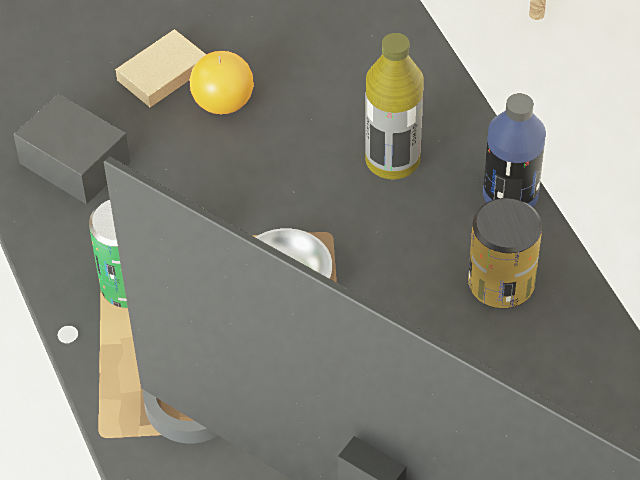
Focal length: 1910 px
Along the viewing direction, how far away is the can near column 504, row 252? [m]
2.01 m.

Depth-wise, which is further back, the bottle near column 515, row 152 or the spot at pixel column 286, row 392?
The bottle near column 515, row 152.

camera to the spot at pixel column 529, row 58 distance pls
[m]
3.34 m.

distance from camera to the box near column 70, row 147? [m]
2.18 m.

